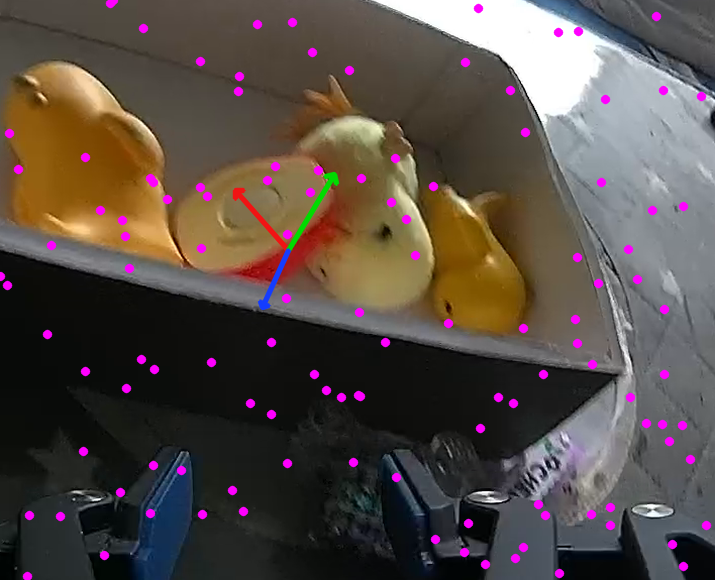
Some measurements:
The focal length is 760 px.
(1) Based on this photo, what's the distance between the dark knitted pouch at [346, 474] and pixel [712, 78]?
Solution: about 214.5 cm
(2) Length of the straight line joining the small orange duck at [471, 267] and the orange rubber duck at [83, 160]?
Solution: about 15.7 cm
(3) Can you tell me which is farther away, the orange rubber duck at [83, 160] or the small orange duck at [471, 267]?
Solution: the small orange duck
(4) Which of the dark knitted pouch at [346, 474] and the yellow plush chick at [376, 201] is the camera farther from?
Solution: the yellow plush chick
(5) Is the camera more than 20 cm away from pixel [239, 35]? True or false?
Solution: true
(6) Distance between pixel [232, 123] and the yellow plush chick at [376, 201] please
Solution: about 10.0 cm
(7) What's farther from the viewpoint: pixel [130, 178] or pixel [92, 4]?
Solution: pixel [92, 4]
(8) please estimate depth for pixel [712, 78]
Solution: about 197.1 cm
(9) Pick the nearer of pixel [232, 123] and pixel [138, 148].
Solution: pixel [138, 148]
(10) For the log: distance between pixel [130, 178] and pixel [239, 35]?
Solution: about 14.0 cm
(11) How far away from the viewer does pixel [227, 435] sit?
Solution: about 24.5 cm
